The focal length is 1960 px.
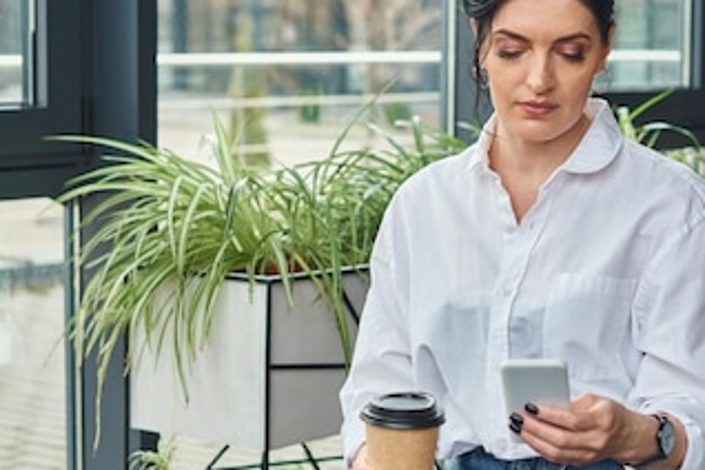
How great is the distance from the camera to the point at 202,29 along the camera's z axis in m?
3.44

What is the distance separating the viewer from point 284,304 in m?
2.78

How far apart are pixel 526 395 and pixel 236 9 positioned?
161 centimetres

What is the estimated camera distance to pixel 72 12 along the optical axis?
3139 millimetres

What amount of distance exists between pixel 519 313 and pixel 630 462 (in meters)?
0.24

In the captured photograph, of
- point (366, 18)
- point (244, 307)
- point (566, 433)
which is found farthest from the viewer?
point (366, 18)

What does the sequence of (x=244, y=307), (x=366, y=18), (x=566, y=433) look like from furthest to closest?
(x=366, y=18) → (x=244, y=307) → (x=566, y=433)

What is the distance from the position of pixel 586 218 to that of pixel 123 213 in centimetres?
90

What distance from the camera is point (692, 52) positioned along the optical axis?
4643 millimetres

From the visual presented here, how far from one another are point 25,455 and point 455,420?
113 centimetres

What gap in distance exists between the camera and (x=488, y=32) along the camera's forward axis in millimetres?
2316

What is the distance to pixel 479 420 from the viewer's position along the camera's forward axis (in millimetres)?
2319

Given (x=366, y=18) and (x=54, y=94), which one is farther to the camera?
(x=366, y=18)

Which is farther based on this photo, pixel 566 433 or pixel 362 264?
pixel 362 264

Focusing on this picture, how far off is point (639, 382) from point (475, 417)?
21 cm

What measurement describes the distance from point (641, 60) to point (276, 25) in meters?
1.28

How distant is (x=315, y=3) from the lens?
3.66m

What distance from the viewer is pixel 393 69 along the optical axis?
3834 mm

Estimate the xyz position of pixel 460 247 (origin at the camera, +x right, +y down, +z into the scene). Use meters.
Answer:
(0.13, 0.01, 2.34)

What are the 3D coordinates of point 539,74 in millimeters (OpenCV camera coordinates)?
(218, -187, 2274)

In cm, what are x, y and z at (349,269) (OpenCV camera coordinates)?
(0, 5, 286)

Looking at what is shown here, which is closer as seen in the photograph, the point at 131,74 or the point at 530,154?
the point at 530,154

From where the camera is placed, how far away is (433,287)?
7.66 ft
